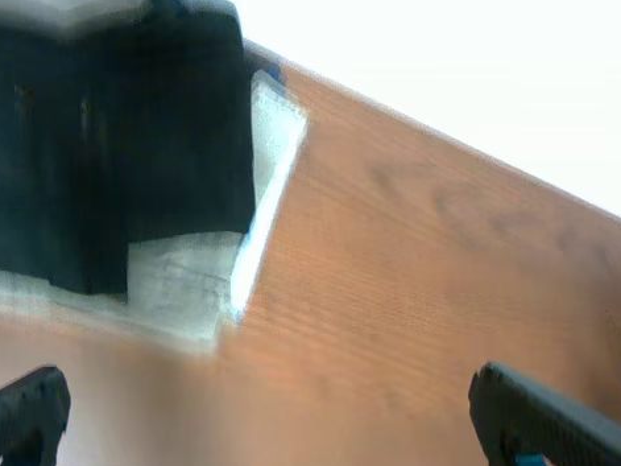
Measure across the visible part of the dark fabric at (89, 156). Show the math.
Physical size ≈ 17.9 cm
Endpoints: (87, 34), (93, 292)
Size in the image = √((93 − 87)² + (292 − 34)²) = 258 px
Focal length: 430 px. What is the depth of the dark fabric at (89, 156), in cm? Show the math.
Distance = focal length × physical size ÷ size in the image = 430 × 17.9 ÷ 258 = 29.8 cm
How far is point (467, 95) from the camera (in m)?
0.476
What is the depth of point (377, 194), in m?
0.504
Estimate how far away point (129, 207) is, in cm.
29.6
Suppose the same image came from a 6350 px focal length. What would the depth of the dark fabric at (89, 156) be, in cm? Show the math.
Distance = focal length × physical size ÷ size in the image = 6350 × 17.9 ÷ 258 = 440.6 cm
